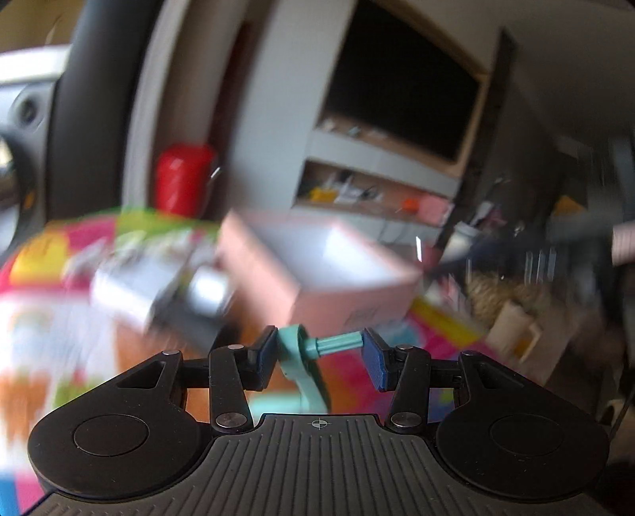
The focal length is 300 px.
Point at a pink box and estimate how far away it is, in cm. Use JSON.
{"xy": [298, 269], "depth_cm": 44.0}
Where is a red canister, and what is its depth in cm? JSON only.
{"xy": [183, 167], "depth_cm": 104.7}
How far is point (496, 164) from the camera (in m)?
2.979
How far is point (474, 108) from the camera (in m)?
2.396
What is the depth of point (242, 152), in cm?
162.0
